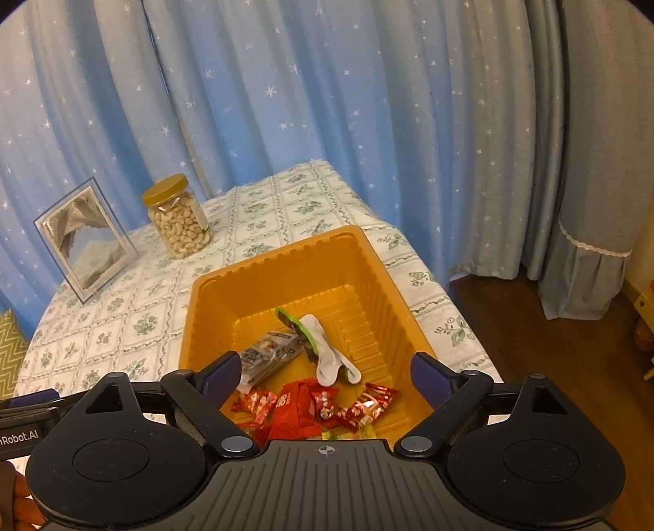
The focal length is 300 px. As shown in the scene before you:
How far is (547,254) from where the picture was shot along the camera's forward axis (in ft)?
3.522

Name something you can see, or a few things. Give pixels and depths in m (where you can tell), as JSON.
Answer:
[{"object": "white underside", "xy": [322, 347], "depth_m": 0.286}, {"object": "ribbed orange plastic tray", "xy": [380, 286], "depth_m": 0.276}, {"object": "clear printed packet", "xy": [266, 355]}]

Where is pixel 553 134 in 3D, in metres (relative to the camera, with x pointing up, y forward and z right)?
(0.526, 0.762, 0.804)

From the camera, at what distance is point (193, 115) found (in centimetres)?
64.0

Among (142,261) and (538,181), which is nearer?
(142,261)

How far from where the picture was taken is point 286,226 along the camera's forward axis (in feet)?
1.720

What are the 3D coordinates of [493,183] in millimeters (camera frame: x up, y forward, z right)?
(382, 1009, 643)

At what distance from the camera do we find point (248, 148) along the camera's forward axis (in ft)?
2.547

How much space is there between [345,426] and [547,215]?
47.27 inches

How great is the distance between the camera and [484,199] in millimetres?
1072

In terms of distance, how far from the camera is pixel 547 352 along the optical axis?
96.0cm

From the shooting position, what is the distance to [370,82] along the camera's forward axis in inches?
28.57

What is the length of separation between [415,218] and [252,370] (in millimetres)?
875

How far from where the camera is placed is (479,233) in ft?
3.877

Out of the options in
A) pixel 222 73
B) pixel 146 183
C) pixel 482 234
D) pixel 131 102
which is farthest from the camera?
pixel 482 234

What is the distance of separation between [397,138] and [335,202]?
1.533ft

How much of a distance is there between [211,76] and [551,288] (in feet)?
4.714

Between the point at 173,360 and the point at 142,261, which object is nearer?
the point at 173,360
